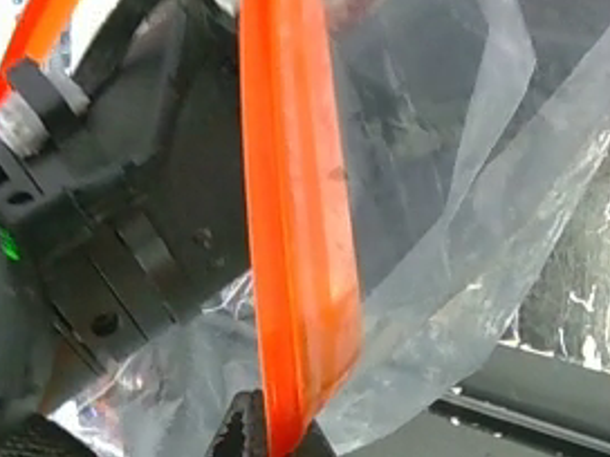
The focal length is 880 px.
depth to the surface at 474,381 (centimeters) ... 38.9
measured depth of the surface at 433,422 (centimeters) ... 40.5
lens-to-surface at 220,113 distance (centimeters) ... 17.3
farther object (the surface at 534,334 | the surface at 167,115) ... surface at 534,334
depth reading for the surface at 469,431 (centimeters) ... 39.1
